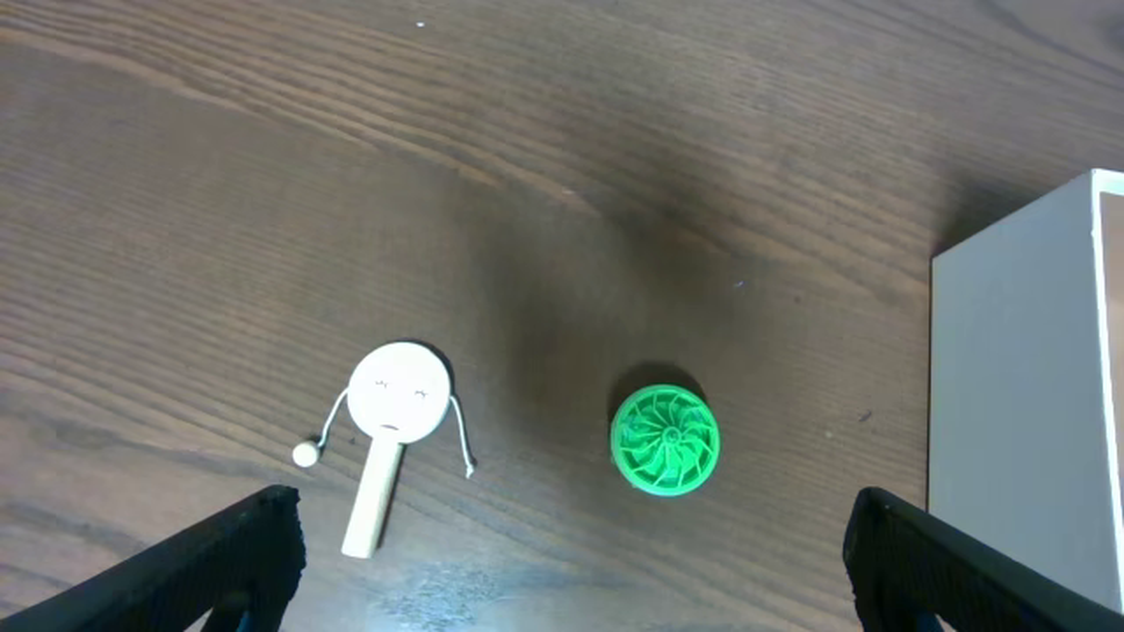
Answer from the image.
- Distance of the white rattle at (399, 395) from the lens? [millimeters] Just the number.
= 283
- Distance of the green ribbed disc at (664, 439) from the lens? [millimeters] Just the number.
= 265
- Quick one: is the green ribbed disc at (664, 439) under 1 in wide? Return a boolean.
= False
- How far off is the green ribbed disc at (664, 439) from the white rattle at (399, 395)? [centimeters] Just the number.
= 13.1
